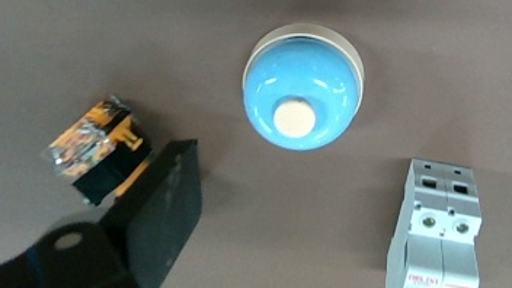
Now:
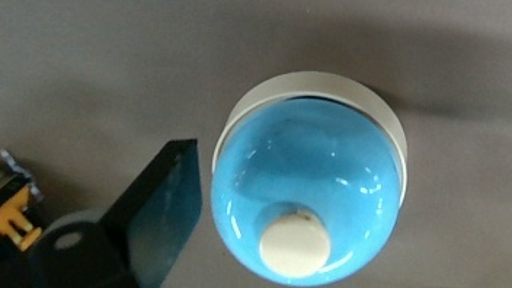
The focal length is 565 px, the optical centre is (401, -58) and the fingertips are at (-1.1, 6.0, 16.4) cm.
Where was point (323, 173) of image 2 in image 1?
[309, 80]
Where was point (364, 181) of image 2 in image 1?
[335, 85]
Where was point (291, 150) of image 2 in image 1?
[288, 68]
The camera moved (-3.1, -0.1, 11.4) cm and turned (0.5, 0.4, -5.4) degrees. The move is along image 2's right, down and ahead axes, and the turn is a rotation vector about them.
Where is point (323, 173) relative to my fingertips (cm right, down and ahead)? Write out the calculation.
In image 1: (309, 80)
Lens distortion: small
Corrected for the turn = (309, 80) rotated by (-0.5, -0.4, 5.4) degrees = (292, 76)
Disparity in y = 76 - 173 = -97 px
Pixels from centre = 76 - (-58) = 134 px
Depth = (focal length × move down - pixels from centre × move ahead) / disparity = (565 × (-0.1) - 134 × 11.4) / (-97) = (-56.5 - 1527.6) / (-97) = -1584.1 / (-97) = 16.3 cm
Right of the camera = (x - centre x) × depth / focal length = (323 - 401) × 16.3 / 565 = -2.3 cm
Down from the camera = (y - centre y) × depth / focal length = (173 - (-58)) × 16.3 / 565 = 6.7 cm
From the fingertips = (right, down, depth) - fingertips = (-2.3, 6.7, 16.3) - (-1.1, 6.0, 16.4) = (-1.2, 0.7, -0.1) cm
If I closed now, would that point be between the fingertips? yes
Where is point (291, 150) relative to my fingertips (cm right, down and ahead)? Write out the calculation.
In image 1: (288, 68)
Lens distortion: small
Corrected for the turn = (288, 68) rotated by (-0.5, -0.4, 5.4) degrees = (272, 62)
Disparity in y = 62 - 150 = -88 px
Pixels from centre = 62 - (-58) = 120 px
Depth = (focal length × move down - pixels from centre × move ahead) / disparity = (565 × (-0.1) - 120 × 11.4) / (-88) = (-56.5 - 1368) / (-88) = -1424.5 / (-88) = 16.2 cm
Right of the camera = (x - centre x) × depth / focal length = (291 - 401) × 16.2 / 565 = -3.2 cm
Down from the camera = (y - centre y) × depth / focal length = (150 - (-58)) × 16.2 / 565 = 6.0 cm
From the fingertips = (right, down, depth) - fingertips = (-3.2, 6.0, 16.2) - (-1.1, 6.0, 16.4) = (-2.1, 0.0, -0.2) cm
If I closed now, would that point be between the fingertips? maybe
